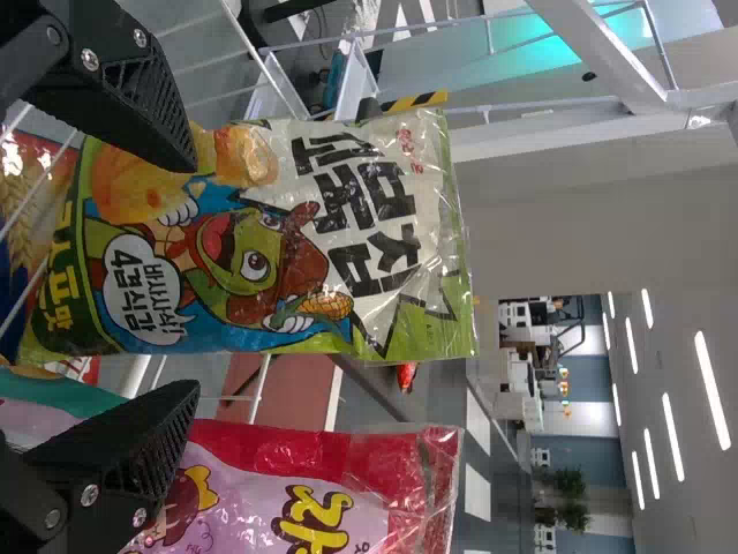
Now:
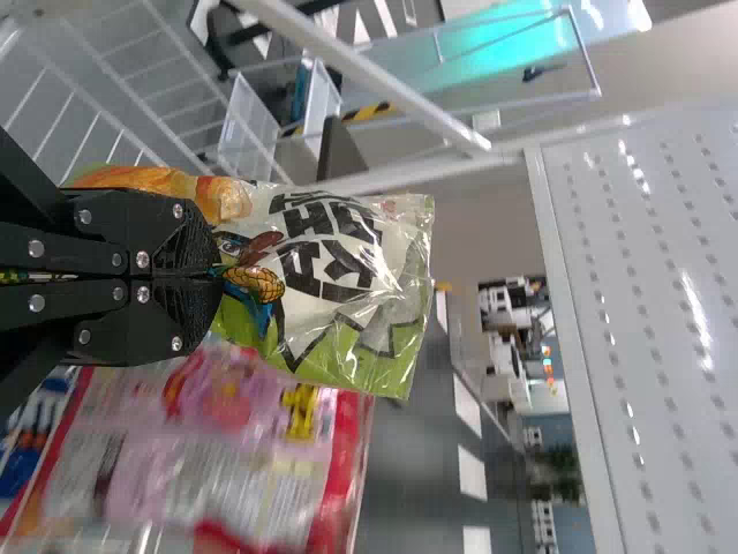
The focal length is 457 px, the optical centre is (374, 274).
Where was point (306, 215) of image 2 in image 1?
moved
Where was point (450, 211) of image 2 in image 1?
[488, 218]
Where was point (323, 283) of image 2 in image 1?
moved
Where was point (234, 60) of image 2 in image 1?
[267, 38]
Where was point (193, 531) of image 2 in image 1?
out of view
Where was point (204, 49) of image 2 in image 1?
[237, 20]
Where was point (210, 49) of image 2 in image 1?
[243, 21]
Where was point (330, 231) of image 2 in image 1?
moved
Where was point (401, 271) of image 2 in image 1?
moved
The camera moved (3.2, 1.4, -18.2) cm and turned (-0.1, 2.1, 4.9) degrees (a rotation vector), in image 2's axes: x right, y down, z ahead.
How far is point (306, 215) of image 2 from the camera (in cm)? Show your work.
Same point in image 1: it moved, so can't triangulate
Depth by eye ≈ 18.6 cm
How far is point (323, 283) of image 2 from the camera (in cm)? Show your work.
Same point in image 1: it moved, so can't triangulate
Depth by eye ≈ 17.1 cm
